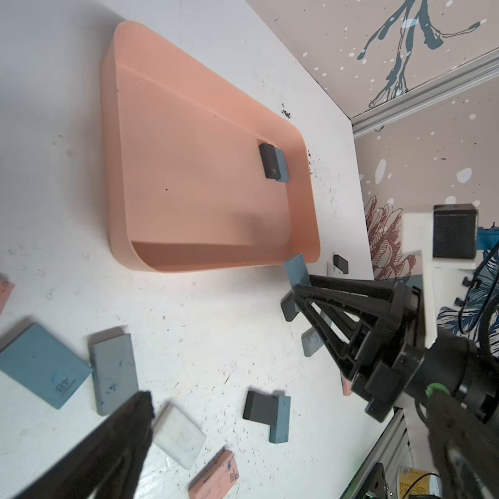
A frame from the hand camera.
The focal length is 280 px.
Query: My fingers vs the box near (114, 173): how far apart, left to right? Round it.
Result: 5 inches to the left
Query: Up or down, going by the wrist camera, to point the end effector at the box?
Result: Up
Query: If we only count the gripper's forward direction, how far is the box from the fingertips? Round it.
Result: 5 inches
